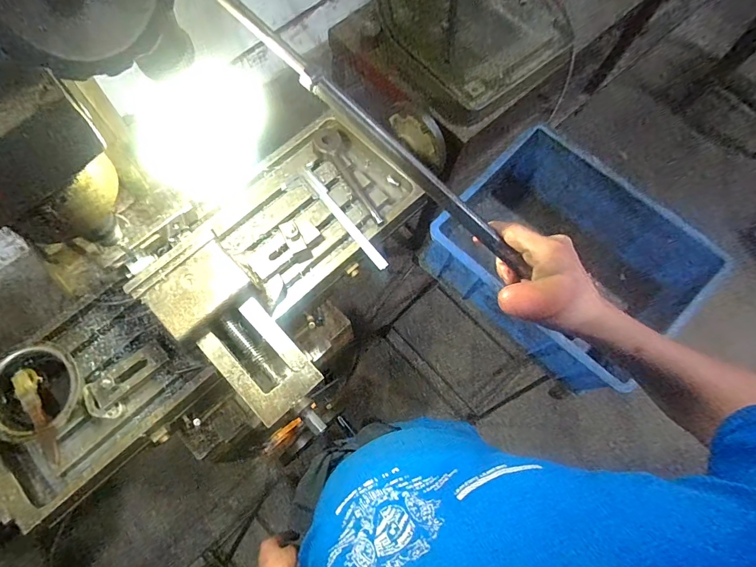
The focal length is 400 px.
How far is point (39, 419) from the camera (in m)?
0.544
